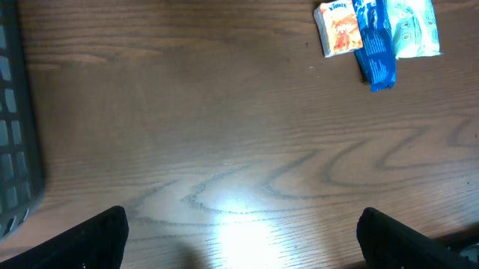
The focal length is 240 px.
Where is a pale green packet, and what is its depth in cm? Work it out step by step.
Pixel: (409, 12)
Endpoints: (391, 31), (434, 23)
Apparent size = √((434 − 391)² + (31 − 23)²) = 44 px
Physical size ≈ 6.9 cm
Distance = focal length × physical size ÷ apparent size = 240 × 6.9 ÷ 44 = 37.6 cm
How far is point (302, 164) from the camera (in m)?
0.38
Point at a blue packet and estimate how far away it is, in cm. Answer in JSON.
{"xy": [375, 56], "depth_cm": 36.4}
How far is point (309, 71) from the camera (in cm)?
37.6
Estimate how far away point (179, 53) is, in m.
0.34
